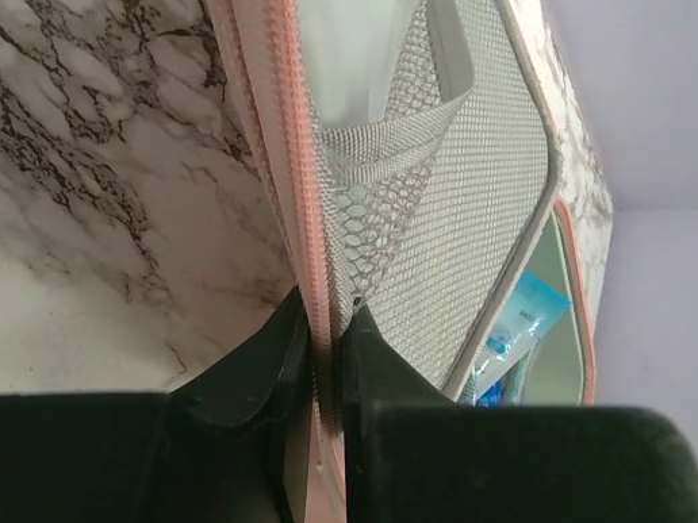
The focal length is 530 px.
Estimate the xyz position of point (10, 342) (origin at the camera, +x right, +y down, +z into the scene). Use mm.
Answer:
(-110, 26, 172)

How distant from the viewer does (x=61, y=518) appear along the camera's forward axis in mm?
29

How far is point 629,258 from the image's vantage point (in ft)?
2.789

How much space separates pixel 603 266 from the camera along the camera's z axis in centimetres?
83.4

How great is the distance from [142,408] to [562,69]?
0.671 m

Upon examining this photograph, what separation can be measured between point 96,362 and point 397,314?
11.3 centimetres

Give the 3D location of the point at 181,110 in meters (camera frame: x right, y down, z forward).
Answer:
(-0.068, -0.062, 0.214)

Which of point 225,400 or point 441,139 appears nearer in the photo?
point 225,400

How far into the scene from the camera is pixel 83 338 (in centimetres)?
19.1

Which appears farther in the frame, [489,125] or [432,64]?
[489,125]

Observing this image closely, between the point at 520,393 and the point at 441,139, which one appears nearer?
the point at 441,139

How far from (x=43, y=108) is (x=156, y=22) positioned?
0.057m

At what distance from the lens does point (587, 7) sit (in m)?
0.540

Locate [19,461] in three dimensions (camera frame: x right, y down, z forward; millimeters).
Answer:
(-19, 12, 31)

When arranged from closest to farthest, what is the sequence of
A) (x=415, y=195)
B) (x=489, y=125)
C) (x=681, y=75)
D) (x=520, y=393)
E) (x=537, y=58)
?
(x=415, y=195), (x=489, y=125), (x=520, y=393), (x=537, y=58), (x=681, y=75)

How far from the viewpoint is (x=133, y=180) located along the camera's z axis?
20.0cm

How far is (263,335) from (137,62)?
142 millimetres

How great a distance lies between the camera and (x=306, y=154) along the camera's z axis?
0.318 ft

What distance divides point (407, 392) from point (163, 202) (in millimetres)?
161

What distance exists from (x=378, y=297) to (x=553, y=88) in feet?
1.632

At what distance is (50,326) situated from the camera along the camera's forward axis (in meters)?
0.182

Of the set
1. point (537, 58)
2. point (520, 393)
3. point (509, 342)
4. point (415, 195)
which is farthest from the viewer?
point (537, 58)

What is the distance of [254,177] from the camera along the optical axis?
0.249 metres
